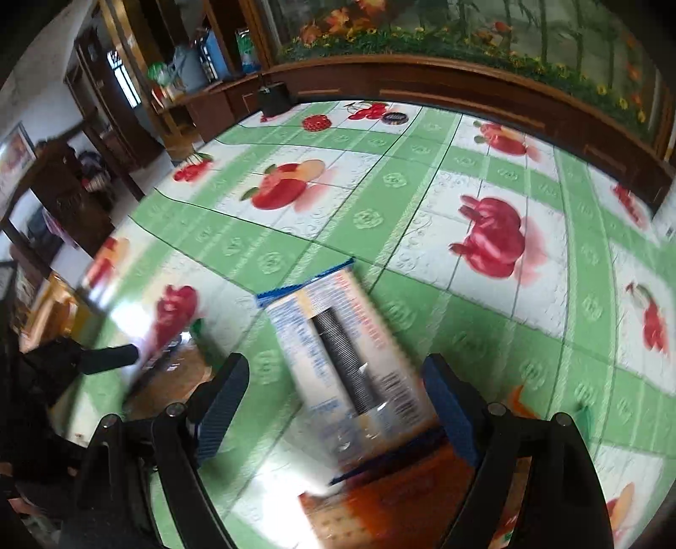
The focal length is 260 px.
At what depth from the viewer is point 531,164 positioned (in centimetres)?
21.3

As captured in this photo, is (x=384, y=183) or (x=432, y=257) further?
(x=384, y=183)

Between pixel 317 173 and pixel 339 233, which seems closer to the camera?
pixel 339 233

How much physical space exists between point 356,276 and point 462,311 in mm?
75

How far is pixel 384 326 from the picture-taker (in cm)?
13.5

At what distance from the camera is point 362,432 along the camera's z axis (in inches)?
4.20

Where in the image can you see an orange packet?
(402, 503)

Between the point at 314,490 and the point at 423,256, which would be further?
the point at 423,256

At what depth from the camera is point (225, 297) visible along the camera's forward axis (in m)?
0.19

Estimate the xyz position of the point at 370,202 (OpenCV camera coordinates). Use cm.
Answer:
(3.0, -7.2, 21.5)

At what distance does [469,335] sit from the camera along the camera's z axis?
0.14m

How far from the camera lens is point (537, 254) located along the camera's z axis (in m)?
0.16

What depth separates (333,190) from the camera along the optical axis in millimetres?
233

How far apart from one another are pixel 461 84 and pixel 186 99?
1.43 metres

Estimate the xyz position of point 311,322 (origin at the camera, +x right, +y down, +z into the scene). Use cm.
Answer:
(-1.3, 2.0, 14.1)

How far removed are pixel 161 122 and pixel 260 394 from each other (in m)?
2.28

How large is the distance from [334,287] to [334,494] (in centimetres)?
12.0

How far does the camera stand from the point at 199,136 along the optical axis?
61.16 inches
